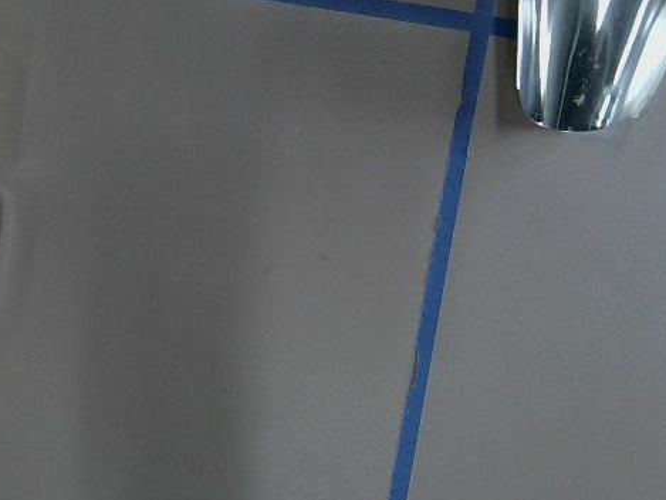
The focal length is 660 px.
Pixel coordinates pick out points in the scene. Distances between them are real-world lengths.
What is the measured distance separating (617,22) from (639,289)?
5.61 inches

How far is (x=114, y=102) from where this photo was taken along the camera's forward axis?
354 mm

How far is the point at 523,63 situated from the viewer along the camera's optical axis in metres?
0.35

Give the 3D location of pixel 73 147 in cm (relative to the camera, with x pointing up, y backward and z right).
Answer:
(5.7, -35.4, -14.3)

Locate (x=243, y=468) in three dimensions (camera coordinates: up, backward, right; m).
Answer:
(-0.123, -0.368, -0.050)

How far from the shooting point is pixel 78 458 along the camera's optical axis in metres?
0.36

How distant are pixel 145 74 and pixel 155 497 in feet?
0.78

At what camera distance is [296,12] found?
0.35m

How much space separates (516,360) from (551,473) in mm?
67

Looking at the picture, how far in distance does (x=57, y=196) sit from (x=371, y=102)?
0.592 ft

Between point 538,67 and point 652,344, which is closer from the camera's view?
point 538,67

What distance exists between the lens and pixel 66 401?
0.36 m

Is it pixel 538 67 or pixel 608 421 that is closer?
pixel 538 67

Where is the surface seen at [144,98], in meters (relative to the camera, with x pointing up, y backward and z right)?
(0.083, -0.354, -0.103)

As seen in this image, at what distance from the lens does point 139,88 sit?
354mm

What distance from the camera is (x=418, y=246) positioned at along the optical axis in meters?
0.36

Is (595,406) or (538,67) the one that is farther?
(595,406)

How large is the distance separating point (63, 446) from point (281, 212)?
7.12 inches

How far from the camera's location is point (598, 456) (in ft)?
1.23

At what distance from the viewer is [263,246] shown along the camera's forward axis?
36.2 centimetres
